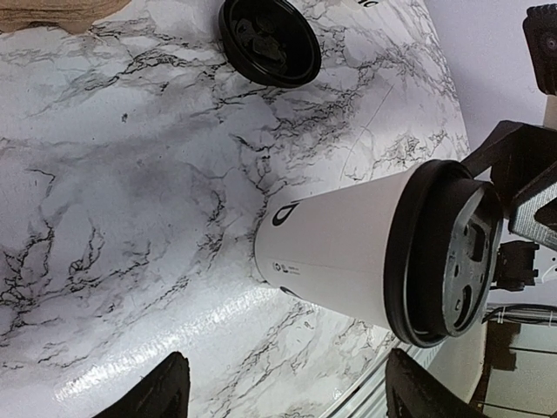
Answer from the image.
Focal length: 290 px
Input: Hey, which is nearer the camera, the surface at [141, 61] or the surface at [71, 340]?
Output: the surface at [71, 340]
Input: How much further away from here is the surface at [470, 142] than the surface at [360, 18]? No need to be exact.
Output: 0.27m
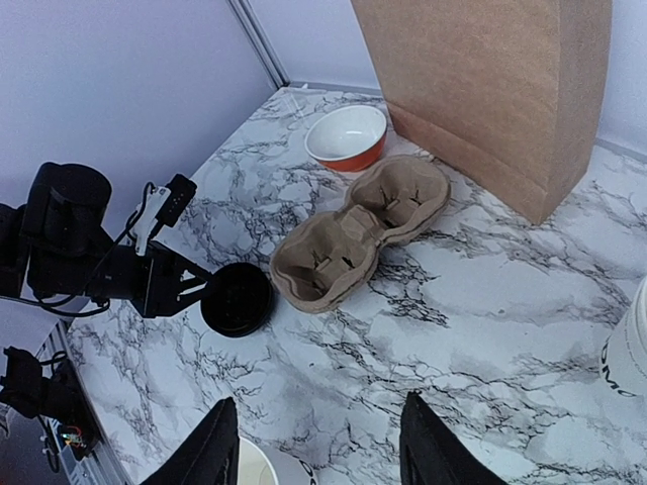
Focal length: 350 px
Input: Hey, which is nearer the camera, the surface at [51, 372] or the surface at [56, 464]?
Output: the surface at [56, 464]
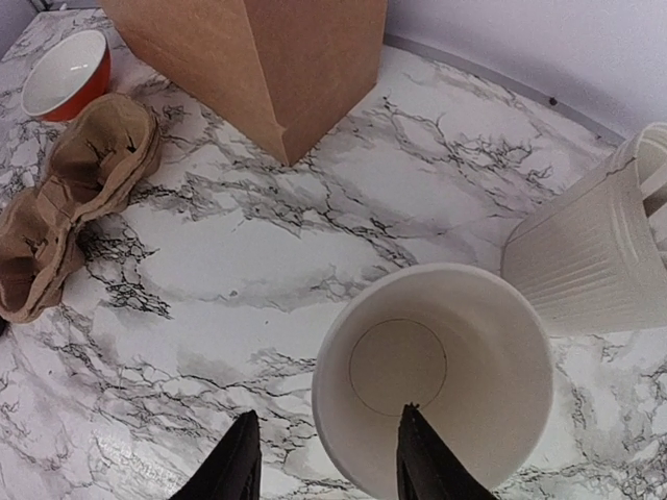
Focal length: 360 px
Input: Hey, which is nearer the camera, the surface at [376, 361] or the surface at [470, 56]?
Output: the surface at [376, 361]
